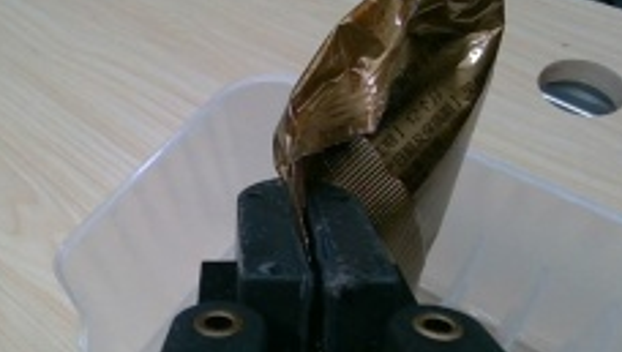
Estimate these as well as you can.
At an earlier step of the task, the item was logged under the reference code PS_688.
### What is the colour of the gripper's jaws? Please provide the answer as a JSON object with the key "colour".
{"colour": "black"}

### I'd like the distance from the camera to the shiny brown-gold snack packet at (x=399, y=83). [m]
about 0.105 metres

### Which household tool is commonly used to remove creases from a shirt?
A clothes iron.

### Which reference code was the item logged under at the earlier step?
PS_688

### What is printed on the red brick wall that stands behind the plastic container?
There is no brick wall behind the container; a light wood-grain surface is visible there.

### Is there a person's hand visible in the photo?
No, there is not.

